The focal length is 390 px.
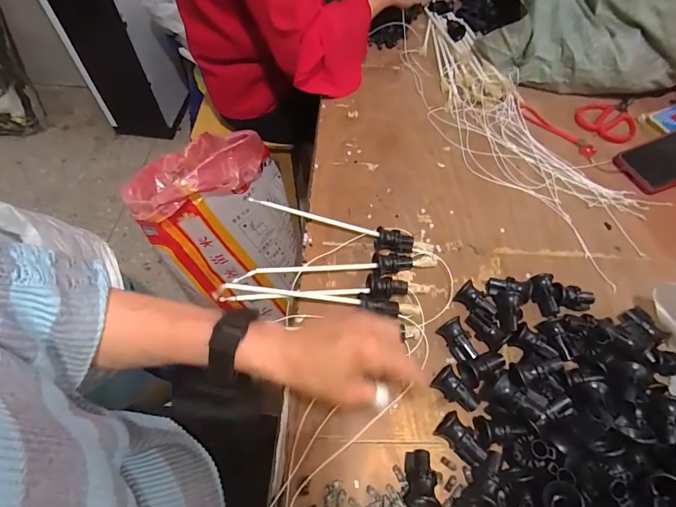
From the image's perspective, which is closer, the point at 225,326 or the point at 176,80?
the point at 225,326

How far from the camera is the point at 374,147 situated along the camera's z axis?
0.61 m

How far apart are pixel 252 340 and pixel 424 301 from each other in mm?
232

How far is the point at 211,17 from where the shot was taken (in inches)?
25.77

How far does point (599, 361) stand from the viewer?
0.41m

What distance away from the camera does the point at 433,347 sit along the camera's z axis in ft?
1.43

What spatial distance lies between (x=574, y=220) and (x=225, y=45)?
2.115 feet

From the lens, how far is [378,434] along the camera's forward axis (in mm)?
387

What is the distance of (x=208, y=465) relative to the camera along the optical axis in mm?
377

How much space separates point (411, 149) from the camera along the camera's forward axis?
0.60 metres

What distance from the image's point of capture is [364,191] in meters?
0.56

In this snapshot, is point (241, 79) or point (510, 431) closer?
point (510, 431)

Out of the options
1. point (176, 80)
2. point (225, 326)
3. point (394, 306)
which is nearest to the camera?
point (225, 326)

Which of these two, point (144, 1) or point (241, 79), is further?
point (144, 1)

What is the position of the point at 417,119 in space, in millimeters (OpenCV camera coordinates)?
(131, -221, 642)

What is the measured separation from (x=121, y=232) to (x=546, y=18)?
4.231ft

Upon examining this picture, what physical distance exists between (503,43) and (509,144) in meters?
0.18

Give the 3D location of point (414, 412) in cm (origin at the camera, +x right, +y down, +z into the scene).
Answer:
(7.9, 16.4, 40.1)

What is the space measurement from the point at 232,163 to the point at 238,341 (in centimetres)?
49.7

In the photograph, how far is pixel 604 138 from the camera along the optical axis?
63.0cm

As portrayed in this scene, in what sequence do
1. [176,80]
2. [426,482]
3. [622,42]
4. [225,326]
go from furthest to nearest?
[176,80] → [622,42] → [426,482] → [225,326]

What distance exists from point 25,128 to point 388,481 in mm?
1754

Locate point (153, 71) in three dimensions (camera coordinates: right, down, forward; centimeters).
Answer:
(-62.5, -61.6, 132.0)
